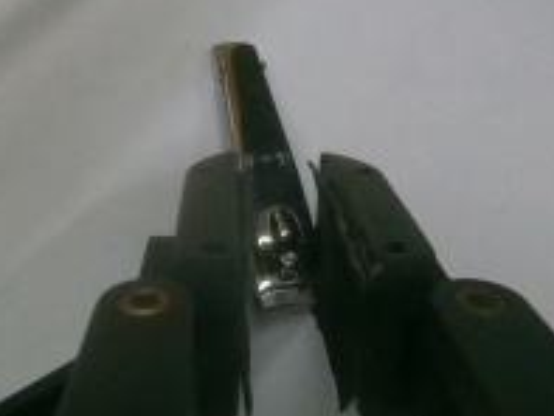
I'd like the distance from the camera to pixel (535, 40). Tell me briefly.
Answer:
Close to 155 mm.
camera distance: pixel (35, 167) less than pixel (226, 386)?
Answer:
nope
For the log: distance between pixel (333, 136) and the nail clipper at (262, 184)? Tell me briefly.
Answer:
I'd say 36 mm.
